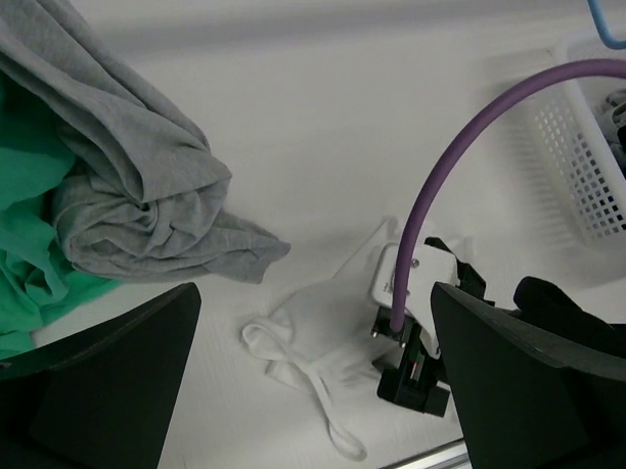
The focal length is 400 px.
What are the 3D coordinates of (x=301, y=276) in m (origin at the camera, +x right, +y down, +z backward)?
(-0.012, 0.043, -0.413)

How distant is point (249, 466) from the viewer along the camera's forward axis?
1.175 feet

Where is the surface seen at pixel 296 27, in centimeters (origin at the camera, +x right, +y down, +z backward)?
(-2.1, -25.6, -49.8)

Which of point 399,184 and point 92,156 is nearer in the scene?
point 92,156

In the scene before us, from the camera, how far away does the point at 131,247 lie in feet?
1.107

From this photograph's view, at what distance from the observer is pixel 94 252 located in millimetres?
344

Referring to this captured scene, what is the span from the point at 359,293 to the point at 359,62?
0.936ft

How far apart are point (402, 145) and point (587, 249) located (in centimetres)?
25.5

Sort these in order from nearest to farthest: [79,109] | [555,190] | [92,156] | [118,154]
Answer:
[79,109]
[118,154]
[92,156]
[555,190]

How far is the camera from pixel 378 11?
1.719 ft

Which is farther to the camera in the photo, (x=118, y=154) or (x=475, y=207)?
(x=475, y=207)

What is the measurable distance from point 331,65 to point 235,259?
0.881ft

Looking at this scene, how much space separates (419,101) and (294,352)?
0.333 m

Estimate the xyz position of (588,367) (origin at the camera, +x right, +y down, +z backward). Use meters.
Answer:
(0.050, 0.024, -0.070)

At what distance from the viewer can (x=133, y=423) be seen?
9.8cm

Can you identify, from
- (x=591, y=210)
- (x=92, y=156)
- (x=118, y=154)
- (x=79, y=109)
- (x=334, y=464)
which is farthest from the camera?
(x=591, y=210)

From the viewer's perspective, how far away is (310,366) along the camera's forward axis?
15.34 inches

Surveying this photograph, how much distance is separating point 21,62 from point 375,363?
0.356m

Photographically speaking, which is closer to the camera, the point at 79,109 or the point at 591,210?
the point at 79,109

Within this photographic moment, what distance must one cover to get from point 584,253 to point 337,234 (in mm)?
301

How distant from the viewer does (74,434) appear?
0.075 metres

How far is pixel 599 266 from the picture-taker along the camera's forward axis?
0.468 meters

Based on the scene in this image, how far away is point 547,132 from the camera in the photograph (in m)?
0.474
